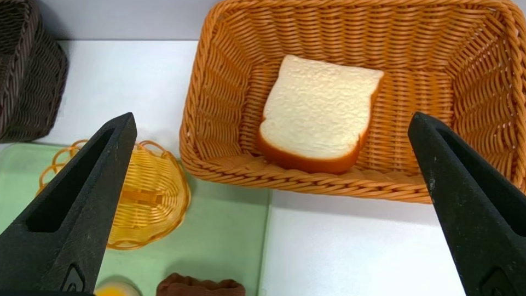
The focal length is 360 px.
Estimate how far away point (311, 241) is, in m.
0.371
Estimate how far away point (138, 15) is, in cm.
44.4
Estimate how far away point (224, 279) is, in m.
0.364
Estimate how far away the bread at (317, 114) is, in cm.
34.3
